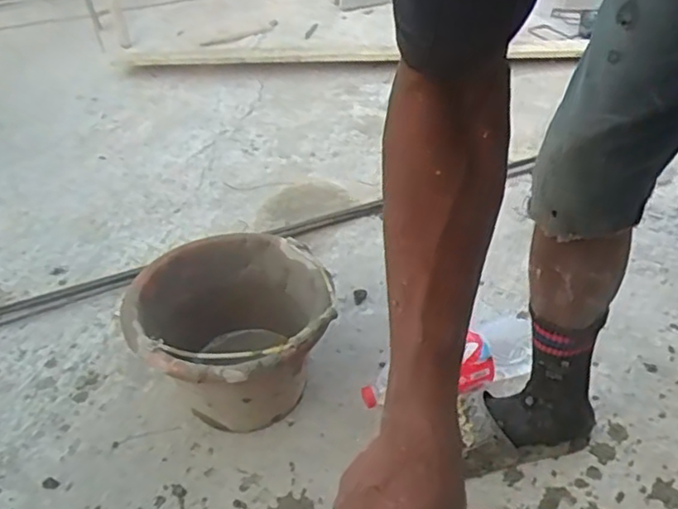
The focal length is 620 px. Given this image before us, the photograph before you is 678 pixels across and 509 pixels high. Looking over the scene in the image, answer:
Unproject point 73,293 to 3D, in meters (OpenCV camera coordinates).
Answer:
(-0.540, 0.078, 1.270)

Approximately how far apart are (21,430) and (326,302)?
1.855 feet

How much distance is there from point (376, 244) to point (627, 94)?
0.78 metres

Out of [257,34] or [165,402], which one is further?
[257,34]

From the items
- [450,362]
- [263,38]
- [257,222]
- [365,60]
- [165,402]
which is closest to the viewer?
[450,362]

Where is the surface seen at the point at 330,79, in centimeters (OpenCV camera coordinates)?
(-2.6, -55.1, 196.8)

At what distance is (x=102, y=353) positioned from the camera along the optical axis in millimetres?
1121

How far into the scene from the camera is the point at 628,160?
56.6 cm

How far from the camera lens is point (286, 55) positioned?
2.15 m

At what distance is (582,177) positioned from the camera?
581 millimetres

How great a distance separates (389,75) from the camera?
1.93 m

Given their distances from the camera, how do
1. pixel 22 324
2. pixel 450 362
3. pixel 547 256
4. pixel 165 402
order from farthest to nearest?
pixel 22 324, pixel 165 402, pixel 547 256, pixel 450 362

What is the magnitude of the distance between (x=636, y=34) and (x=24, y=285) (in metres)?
1.23

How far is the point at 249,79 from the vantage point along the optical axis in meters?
2.06

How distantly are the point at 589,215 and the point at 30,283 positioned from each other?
1.15 metres

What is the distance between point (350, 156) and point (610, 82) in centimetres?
107.4

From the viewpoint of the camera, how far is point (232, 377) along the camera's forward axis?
0.78 meters

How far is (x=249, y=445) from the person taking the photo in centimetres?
93.0

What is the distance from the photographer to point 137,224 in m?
1.45

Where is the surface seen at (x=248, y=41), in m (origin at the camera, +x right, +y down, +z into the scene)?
(-0.337, -0.796, 2.333)

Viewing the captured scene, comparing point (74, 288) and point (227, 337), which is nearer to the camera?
point (227, 337)

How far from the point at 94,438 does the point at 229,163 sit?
2.753 feet

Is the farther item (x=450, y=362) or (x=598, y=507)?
(x=598, y=507)
